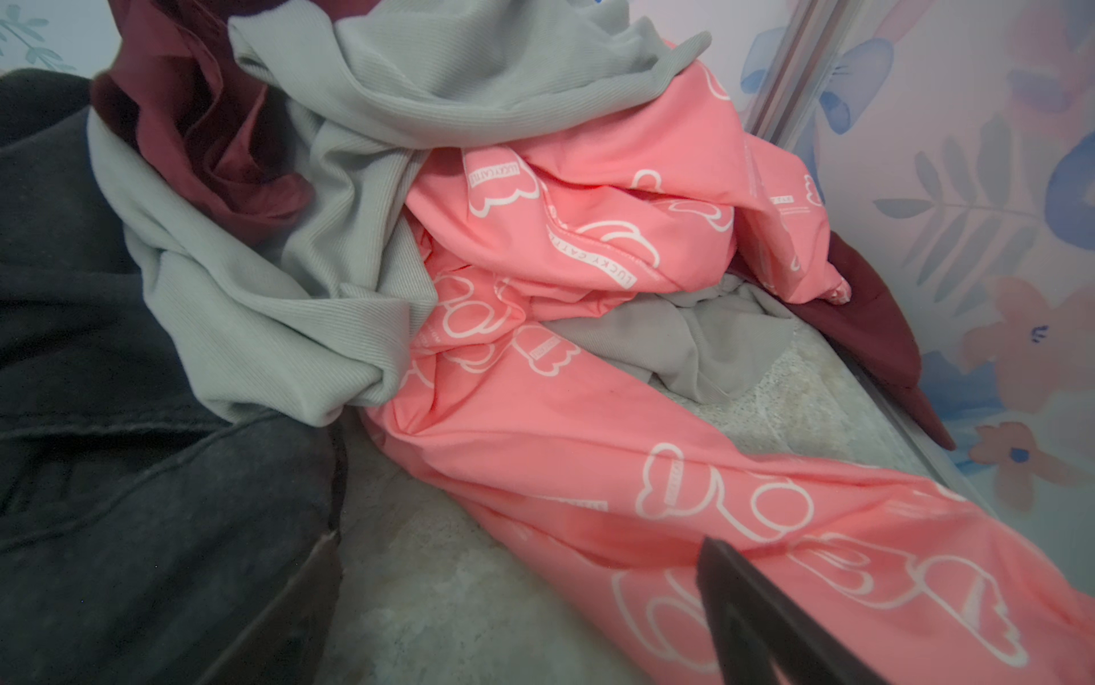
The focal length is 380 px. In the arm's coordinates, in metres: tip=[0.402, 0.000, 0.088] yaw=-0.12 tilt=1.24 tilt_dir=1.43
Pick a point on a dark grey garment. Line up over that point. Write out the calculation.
Dark grey garment: pixel (165, 512)
Going straight down, the gripper lands at: (504, 626)
Offset right in the image ≈ -0.080 m
Offset up in the image ≈ 0.006 m
Image right, in the arm's axes = (cos(yaw), sin(yaw)) = (cos(-0.12), sin(-0.12)) = (0.993, -0.120)
Image up, in the arm's axes = (-sin(yaw), cos(yaw)) = (0.120, 0.993)
Move = offset right × image right + offset up × image up = -0.080 × (0.993, -0.120) + 0.006 × (0.120, 0.993) = (-0.079, 0.016) m
Goal = tip + move = (0.402, 0.000) + (-0.079, 0.016) = (0.323, 0.016) m
Distance to move = √((-0.079)² + 0.016²) = 0.081 m
Lined up to begin with (within 0.02 m)? 0.081 ≥ 0.02, so no
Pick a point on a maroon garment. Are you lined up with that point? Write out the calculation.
Maroon garment: pixel (180, 103)
Going straight down, the gripper lands at: (504, 626)
Offset right in the image ≈ -0.113 m
Offset up in the image ≈ 0.114 m
Image right, in the arm's axes = (cos(yaw), sin(yaw)) = (cos(-0.12), sin(-0.12)) = (0.993, -0.120)
Image up, in the arm's axes = (-sin(yaw), cos(yaw)) = (0.120, 0.993)
Move = offset right × image right + offset up × image up = -0.113 × (0.993, -0.120) + 0.114 × (0.120, 0.993) = (-0.099, 0.127) m
Goal = tip + move = (0.402, 0.000) + (-0.099, 0.127) = (0.303, 0.127) m
Distance to move = √((-0.099)² + 0.127²) = 0.161 m
Lined up (within 0.02 m)? 0.161 ≥ 0.02, so no
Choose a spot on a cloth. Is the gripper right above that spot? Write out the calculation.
Cloth: pixel (416, 77)
Going straight down, the gripper lands at: (504, 626)
Offset right in the image ≈ -0.034 m
Offset up in the image ≈ 0.110 m
Image right, in the arm's axes = (cos(yaw), sin(yaw)) = (cos(-0.12), sin(-0.12)) = (0.993, -0.120)
Image up, in the arm's axes = (-sin(yaw), cos(yaw)) = (0.120, 0.993)
Move = offset right × image right + offset up × image up = -0.034 × (0.993, -0.120) + 0.110 × (0.120, 0.993) = (-0.021, 0.113) m
Goal = tip + move = (0.402, 0.000) + (-0.021, 0.113) = (0.381, 0.113) m
Distance to move = √((-0.021)² + 0.113²) = 0.115 m
Lined up (within 0.02 m)? 0.115 ≥ 0.02, so no
